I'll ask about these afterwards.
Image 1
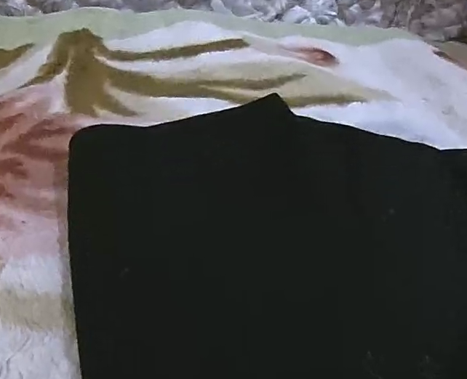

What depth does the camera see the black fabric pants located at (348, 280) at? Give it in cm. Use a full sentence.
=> The camera sees the black fabric pants located at (348, 280) at a depth of 16.6 cm.
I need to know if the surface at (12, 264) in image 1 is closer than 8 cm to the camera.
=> No
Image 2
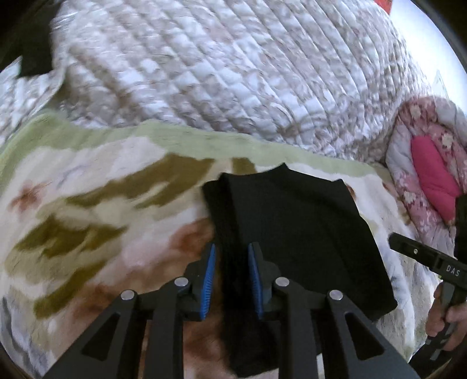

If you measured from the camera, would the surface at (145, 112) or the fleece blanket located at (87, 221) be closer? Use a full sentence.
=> From the camera's viewpoint, the closer of the surface at (145, 112) and the fleece blanket located at (87, 221) is the fleece blanket located at (87, 221).
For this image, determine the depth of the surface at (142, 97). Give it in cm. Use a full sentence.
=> The depth at the surface at (142, 97) is 23.6 cm.
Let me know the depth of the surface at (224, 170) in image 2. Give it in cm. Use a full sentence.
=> The surface at (224, 170) in image 2 lies at roughly 23.3 cm from the camera.
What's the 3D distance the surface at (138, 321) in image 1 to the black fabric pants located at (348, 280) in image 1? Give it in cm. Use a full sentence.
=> The straight-line distance between the surface at (138, 321) in image 1 and the black fabric pants located at (348, 280) in image 1 is 8.1 cm.
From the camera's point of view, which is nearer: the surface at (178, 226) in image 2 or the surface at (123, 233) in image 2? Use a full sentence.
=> Of the surface at (178, 226) in image 2 and the surface at (123, 233) in image 2, nearest the camera position is the surface at (123, 233) in image 2.
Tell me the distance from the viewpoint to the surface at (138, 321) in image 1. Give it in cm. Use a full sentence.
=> The camera's distance to the surface at (138, 321) in image 1 comes out to 14.1 cm.
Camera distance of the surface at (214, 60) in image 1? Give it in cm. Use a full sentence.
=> The camera sees the surface at (214, 60) in image 1 at a depth of 33.6 cm.
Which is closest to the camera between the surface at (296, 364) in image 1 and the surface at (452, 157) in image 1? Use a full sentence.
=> Between the surface at (296, 364) in image 1 and the surface at (452, 157) in image 1, the lens is nearest to the surface at (296, 364) in image 1.
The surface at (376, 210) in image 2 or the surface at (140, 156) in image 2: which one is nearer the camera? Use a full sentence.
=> Looking at the surface at (376, 210) in image 2 and the surface at (140, 156) in image 2, what sits nearer the lens is the surface at (140, 156) in image 2.
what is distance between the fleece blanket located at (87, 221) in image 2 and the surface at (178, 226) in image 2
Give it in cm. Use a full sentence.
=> The segment joining the fleece blanket located at (87, 221) in image 2 and the surface at (178, 226) in image 2 has a length of 9.3 cm.
